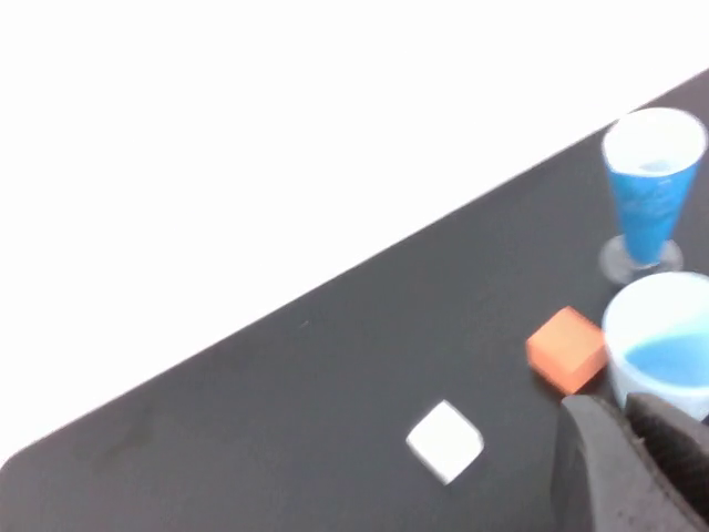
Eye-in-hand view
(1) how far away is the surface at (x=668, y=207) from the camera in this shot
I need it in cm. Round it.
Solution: 44 cm.
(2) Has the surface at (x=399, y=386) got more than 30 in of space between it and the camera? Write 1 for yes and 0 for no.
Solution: 0
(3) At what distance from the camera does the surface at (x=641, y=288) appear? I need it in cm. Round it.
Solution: Somewhere near 40 cm.
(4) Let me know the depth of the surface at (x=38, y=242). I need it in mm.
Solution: 442 mm from the camera.
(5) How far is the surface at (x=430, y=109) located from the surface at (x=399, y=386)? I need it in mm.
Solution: Straight line: 214 mm.
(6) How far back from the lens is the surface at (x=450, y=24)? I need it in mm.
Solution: About 471 mm from the camera.
